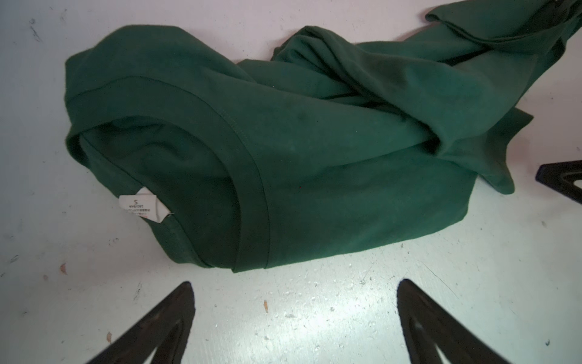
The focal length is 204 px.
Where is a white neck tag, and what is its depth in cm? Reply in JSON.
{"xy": [141, 208], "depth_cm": 14.2}
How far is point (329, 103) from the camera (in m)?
0.161
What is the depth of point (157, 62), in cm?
13.6
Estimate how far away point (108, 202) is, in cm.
17.3
